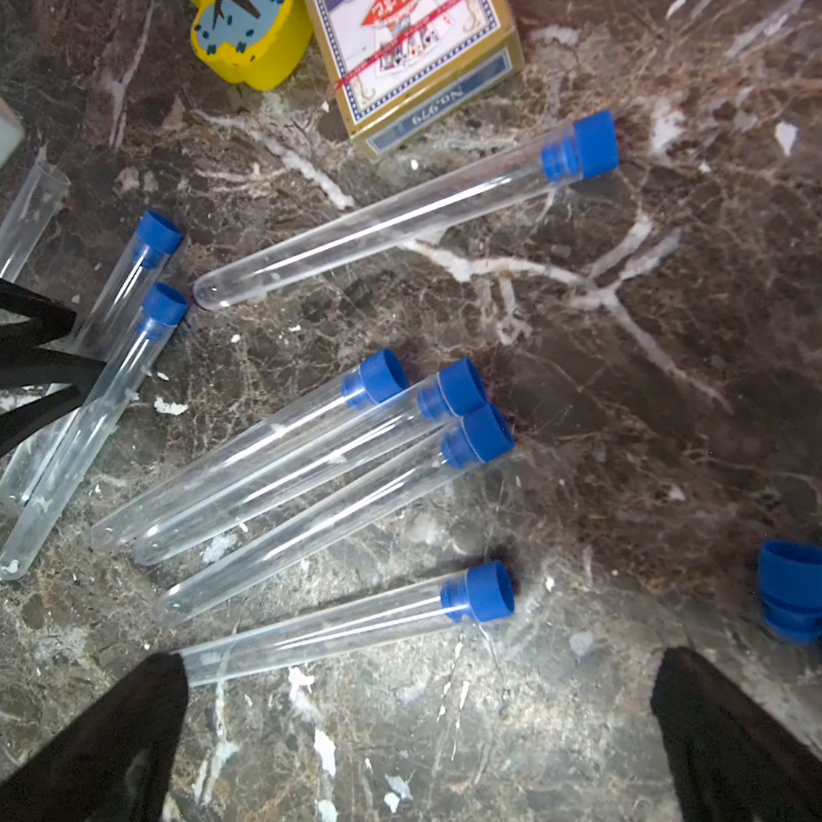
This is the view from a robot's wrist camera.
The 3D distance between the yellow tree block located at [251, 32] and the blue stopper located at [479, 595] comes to 21 centimetres.
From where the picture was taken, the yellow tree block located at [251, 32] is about 19 centimetres away.
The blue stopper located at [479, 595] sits 15 centimetres from the camera.
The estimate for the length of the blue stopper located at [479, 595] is 2 centimetres.
